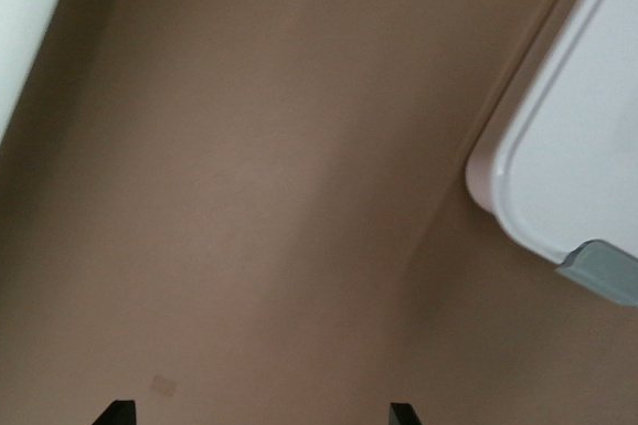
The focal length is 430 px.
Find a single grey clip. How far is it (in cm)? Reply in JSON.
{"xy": [602, 269], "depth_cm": 32.1}
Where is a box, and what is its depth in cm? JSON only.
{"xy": [571, 135], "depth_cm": 30.4}
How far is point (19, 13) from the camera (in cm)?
38.1
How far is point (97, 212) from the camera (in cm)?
46.6
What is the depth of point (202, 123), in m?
0.45
